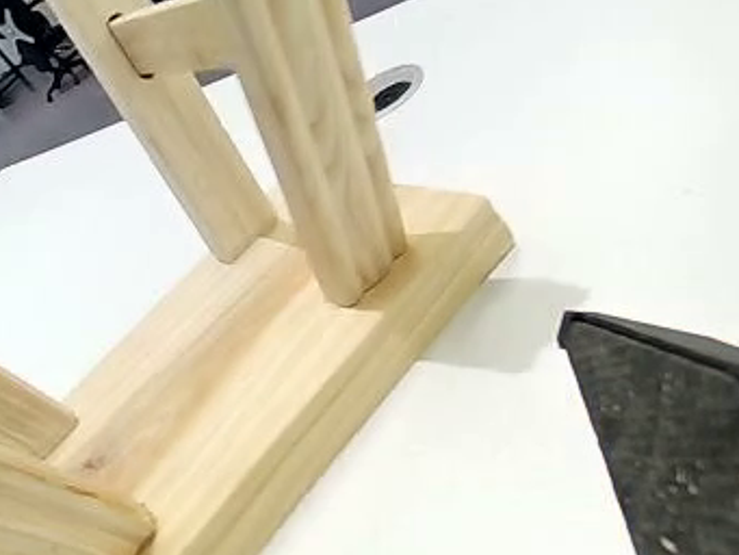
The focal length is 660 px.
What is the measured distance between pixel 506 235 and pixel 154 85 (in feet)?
0.54

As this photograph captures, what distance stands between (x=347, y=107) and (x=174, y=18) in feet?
0.26

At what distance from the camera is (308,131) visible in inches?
8.29

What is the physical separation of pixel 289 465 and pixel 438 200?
121 mm

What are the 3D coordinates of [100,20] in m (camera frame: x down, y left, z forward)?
(-0.111, 0.115, 0.269)

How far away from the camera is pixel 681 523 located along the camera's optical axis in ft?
0.26

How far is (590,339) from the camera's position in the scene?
9.5 cm

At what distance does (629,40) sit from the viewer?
33.2 cm

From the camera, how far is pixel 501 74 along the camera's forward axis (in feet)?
1.21

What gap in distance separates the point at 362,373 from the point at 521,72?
201 millimetres

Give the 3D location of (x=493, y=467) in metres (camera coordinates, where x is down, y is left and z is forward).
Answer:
(0.055, -0.034, 0.200)

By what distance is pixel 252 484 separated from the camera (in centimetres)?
21.6

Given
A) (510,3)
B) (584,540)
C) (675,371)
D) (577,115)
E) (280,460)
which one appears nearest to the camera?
(675,371)

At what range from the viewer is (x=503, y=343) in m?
0.23

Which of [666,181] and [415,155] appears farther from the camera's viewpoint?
[415,155]

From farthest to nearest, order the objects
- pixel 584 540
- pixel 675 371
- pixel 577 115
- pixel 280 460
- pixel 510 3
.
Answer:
pixel 510 3 > pixel 577 115 > pixel 280 460 > pixel 584 540 > pixel 675 371

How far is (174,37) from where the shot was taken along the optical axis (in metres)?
0.24

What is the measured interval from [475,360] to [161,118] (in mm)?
177

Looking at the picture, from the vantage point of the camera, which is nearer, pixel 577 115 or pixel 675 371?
pixel 675 371

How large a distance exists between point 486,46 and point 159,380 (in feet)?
0.87

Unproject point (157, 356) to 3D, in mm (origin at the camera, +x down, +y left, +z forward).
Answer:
(38, 100, 298)

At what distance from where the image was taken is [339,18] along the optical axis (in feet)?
0.66

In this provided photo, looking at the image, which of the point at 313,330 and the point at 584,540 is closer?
the point at 584,540
